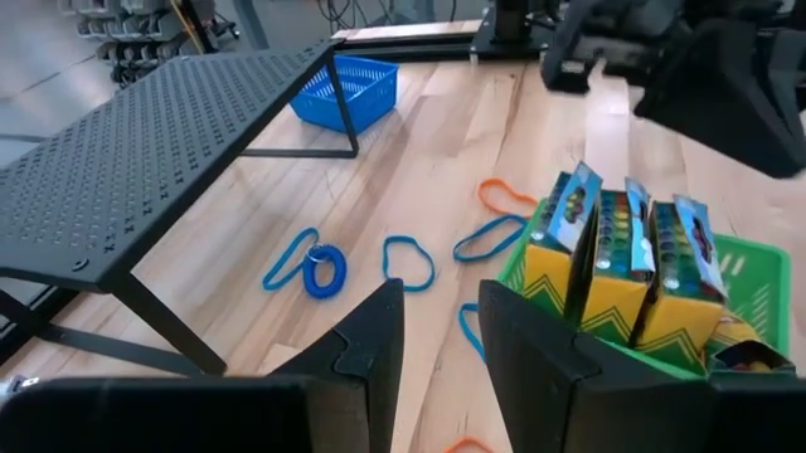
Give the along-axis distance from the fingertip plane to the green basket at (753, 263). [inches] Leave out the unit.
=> 5.8
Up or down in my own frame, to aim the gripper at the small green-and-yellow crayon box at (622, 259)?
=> down
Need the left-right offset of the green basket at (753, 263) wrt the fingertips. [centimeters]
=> 21.9 to the right
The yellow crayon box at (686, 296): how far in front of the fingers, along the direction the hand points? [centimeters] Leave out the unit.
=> 7.7
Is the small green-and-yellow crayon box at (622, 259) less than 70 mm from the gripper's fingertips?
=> No.
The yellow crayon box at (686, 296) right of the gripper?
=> Yes.
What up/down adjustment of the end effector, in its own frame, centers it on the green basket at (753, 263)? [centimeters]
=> 5.7 down
